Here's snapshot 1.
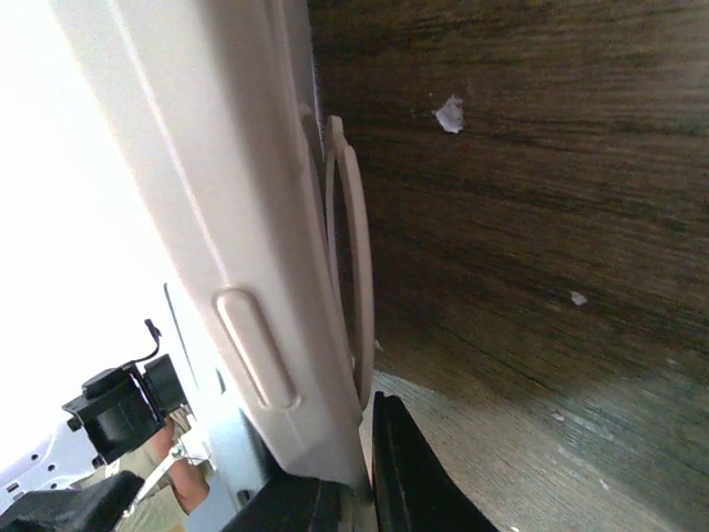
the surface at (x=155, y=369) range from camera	20 inches
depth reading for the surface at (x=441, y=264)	3 inches
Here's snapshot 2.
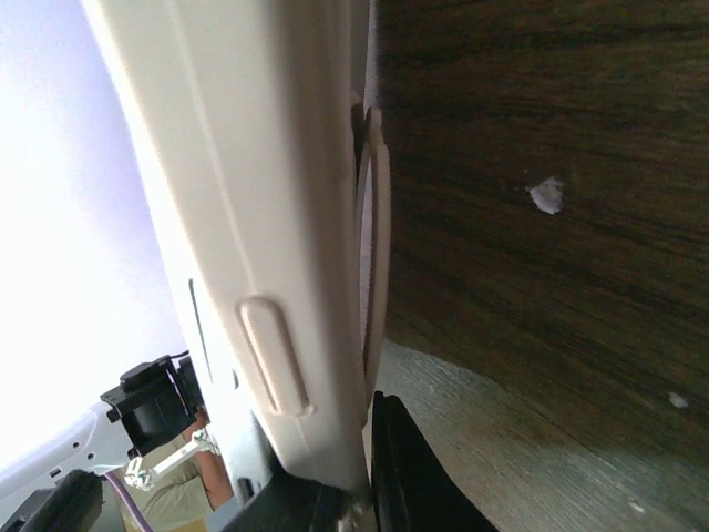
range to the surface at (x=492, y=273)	3 inches
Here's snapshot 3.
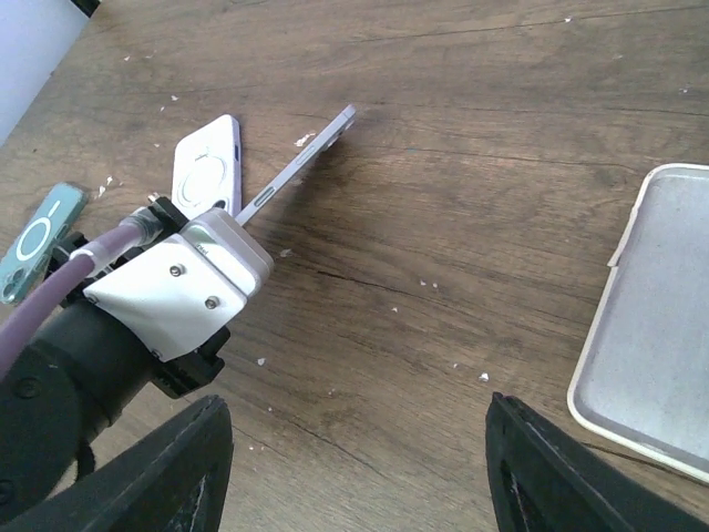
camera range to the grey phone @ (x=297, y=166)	12 inches
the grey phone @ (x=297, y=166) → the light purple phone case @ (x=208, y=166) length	6 inches
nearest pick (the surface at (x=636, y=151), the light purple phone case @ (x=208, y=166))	the surface at (x=636, y=151)
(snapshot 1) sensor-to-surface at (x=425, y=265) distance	4 inches
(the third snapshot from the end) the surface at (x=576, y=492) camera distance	3 inches
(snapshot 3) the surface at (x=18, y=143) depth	26 inches
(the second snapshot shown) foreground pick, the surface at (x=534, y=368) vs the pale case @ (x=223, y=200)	the pale case @ (x=223, y=200)
